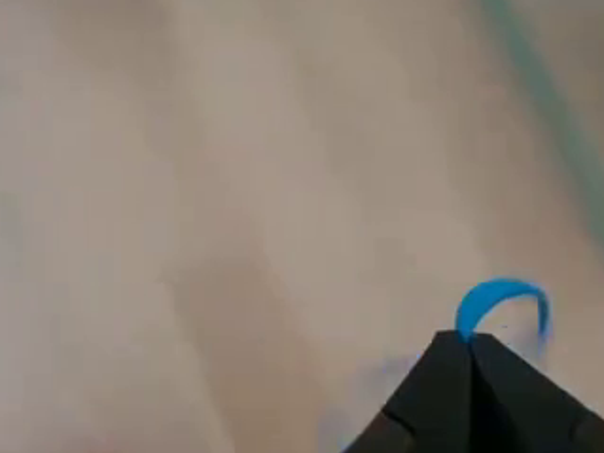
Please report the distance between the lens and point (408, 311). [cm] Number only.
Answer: 27.9
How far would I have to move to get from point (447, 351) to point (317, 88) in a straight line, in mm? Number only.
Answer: 231
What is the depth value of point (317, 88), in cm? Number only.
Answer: 30.5
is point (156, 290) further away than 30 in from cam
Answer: No
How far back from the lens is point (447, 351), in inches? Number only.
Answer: 3.6
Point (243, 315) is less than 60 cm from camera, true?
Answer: Yes
